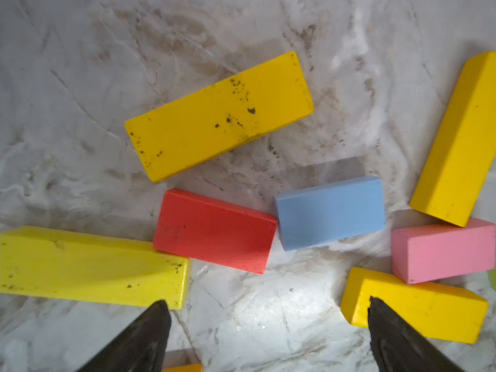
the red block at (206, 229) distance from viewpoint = 11.6 cm
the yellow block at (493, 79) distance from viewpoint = 12.4 cm
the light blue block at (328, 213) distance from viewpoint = 12.2 cm
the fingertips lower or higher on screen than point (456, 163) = lower
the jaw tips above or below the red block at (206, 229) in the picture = below
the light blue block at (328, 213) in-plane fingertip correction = right 3.4 cm and up 2.1 cm
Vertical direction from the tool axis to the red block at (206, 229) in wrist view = up
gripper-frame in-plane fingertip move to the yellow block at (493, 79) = right 13.0 cm and up 8.4 cm
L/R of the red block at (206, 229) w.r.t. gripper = left
